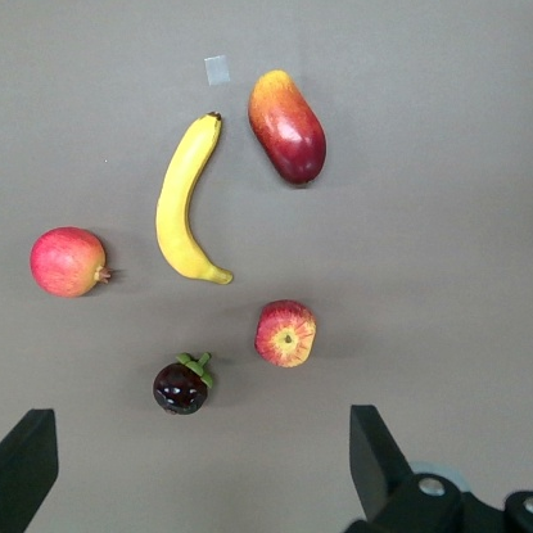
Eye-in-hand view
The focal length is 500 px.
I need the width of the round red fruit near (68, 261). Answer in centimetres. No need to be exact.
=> 8 centimetres
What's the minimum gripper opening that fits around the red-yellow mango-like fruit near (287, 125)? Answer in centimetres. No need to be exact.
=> 6 centimetres
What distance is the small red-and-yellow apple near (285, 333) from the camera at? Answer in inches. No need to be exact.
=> 20 inches
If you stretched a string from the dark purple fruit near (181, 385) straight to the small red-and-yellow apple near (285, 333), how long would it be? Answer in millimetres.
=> 130 millimetres
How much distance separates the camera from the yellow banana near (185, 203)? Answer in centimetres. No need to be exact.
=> 54 centimetres
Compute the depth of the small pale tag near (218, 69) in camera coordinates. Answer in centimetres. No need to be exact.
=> 55 centimetres
